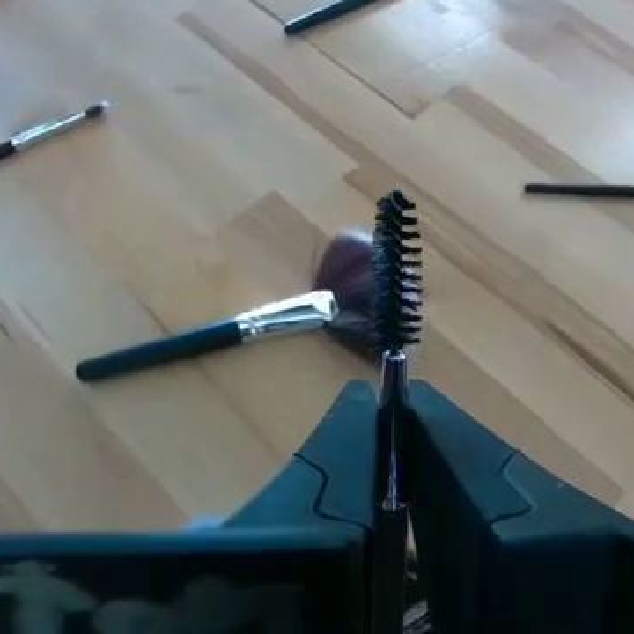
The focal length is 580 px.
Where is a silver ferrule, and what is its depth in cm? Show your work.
Position in the image: (305, 310)
Endpoints: (240, 331), (335, 303)
Span in the image = √((335 − 240)² + (331 − 303)²) = 99 px
True span ≈ 4.5 cm
Distance from the camera = focal length × true span / span in the image = 580 × 4.5 / 99 = 26.4 cm
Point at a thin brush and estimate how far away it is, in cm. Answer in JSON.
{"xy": [395, 221], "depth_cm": 11.8}
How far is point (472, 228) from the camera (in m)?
0.293
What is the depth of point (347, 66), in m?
0.337
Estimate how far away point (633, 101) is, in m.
0.333
